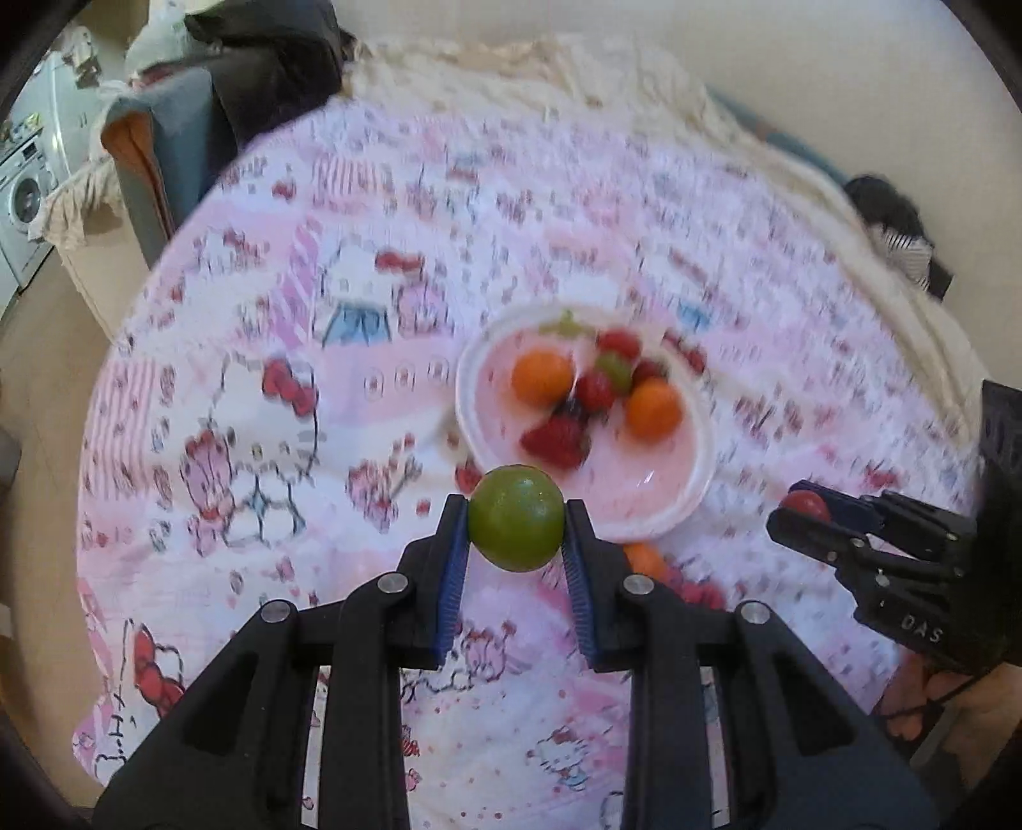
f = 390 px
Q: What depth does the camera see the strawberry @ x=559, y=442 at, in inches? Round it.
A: It's about 10 inches away.
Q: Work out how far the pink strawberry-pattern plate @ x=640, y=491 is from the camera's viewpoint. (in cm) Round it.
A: The camera is 26 centimeters from the pink strawberry-pattern plate @ x=640, y=491.
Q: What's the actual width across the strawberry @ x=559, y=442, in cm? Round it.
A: Something like 4 centimeters.
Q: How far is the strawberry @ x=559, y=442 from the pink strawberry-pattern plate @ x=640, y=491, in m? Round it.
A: ~0.07 meters
